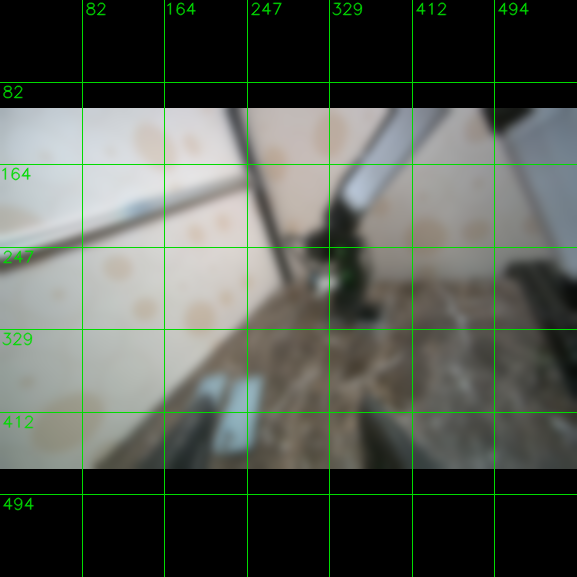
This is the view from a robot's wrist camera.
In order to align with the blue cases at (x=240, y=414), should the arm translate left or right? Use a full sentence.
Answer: To reach the blue cases at (x=240, y=414), the hand has to go left.
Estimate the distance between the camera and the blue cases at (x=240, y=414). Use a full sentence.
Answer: Along the camera's viewing axis, the blue cases at (x=240, y=414) are 16.1 inches out.
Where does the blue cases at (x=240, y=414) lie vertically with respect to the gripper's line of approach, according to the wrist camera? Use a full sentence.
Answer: For the arm to point straight at the blue cases at (x=240, y=414), its up/down shift in the gripper's own frame is 12.2 inches down.
